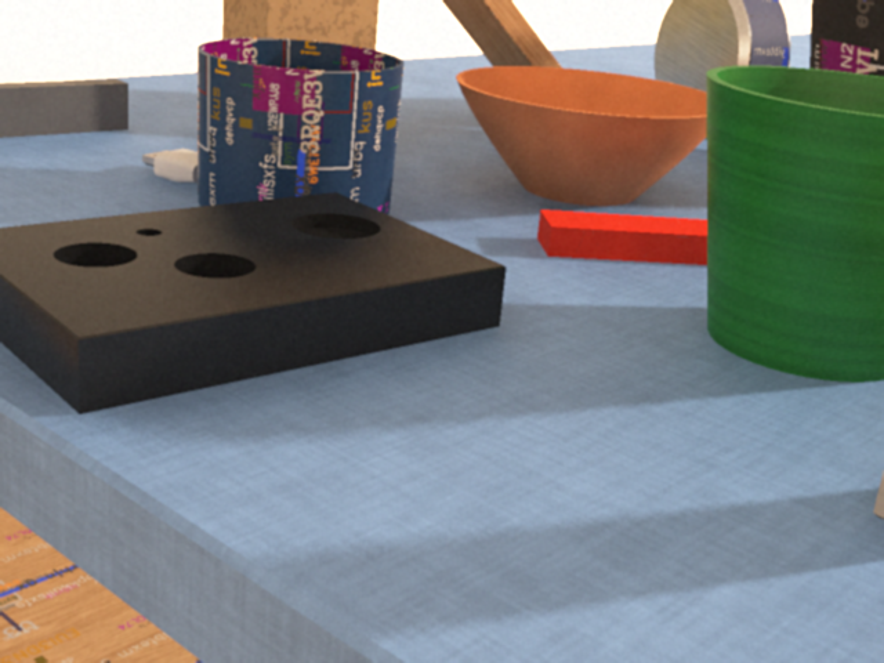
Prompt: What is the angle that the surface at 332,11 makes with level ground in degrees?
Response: 90

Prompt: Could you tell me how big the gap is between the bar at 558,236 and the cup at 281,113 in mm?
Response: 57

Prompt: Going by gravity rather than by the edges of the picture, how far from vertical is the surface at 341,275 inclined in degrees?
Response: 90

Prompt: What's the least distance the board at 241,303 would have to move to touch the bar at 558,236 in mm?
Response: 63

